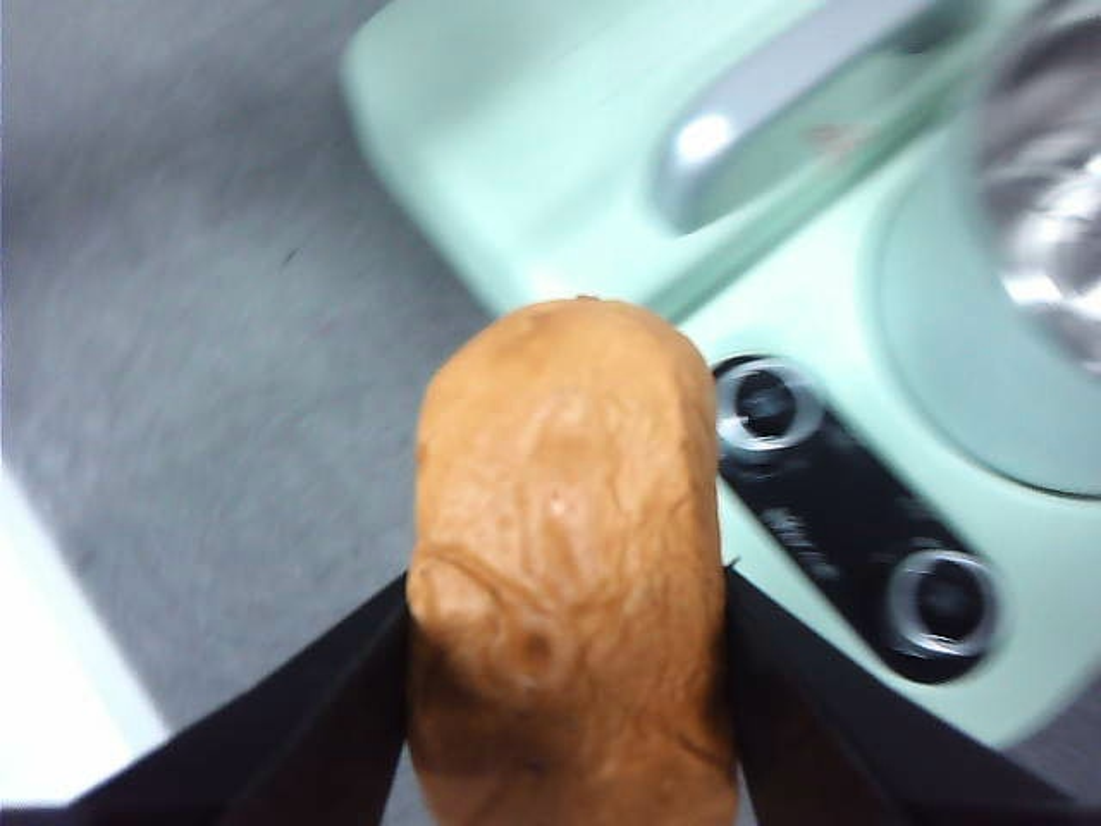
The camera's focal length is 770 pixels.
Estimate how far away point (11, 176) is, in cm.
39.9
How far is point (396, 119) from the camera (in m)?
0.294
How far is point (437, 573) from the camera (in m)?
0.106
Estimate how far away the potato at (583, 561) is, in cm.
10.9
